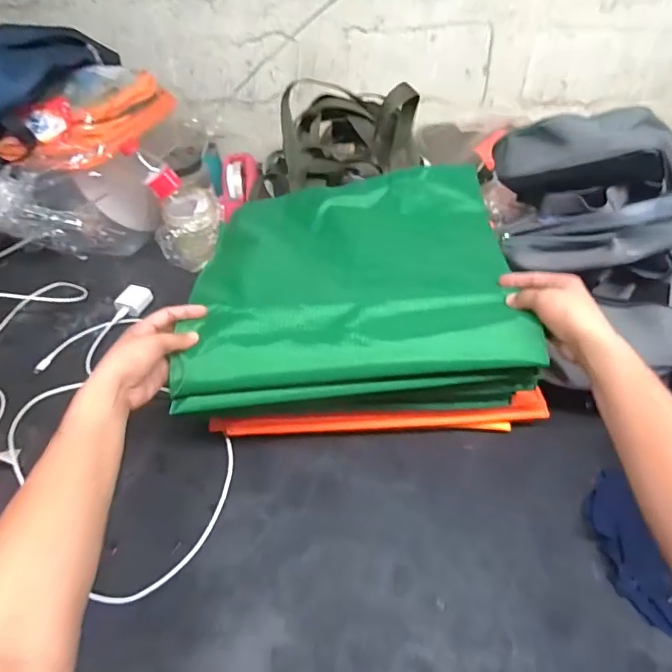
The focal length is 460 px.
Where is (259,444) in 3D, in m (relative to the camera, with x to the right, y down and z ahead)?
(-0.096, 0.135, 0.593)

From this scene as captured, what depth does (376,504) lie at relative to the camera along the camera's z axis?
0.526 meters

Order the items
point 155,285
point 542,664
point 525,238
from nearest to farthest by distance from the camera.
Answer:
point 542,664 < point 525,238 < point 155,285

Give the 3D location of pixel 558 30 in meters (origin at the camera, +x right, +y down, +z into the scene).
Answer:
(0.441, -0.607, 0.860)

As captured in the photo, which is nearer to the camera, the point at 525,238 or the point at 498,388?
the point at 498,388

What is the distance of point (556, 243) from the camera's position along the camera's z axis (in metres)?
0.538

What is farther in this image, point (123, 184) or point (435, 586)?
point (123, 184)

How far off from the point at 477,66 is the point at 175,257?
742 millimetres

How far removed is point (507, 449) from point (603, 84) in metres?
0.851

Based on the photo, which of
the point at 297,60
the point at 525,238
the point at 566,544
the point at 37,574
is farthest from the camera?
the point at 297,60

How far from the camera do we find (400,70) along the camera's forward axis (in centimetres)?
96.9

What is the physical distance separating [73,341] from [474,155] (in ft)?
2.616

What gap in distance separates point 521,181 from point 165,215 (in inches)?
23.56

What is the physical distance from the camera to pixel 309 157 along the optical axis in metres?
0.748

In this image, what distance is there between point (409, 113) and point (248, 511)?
1.955 ft

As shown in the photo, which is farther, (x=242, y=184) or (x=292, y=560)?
(x=242, y=184)

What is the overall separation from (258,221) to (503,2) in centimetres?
67.5

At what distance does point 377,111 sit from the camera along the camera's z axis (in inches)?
26.45

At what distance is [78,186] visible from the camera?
2.619 feet

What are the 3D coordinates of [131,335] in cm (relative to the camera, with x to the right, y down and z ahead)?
(-21.0, -0.2, 48.0)

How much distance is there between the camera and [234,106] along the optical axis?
40.72 inches

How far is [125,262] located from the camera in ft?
2.870

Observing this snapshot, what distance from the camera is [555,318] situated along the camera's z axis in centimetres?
42.1
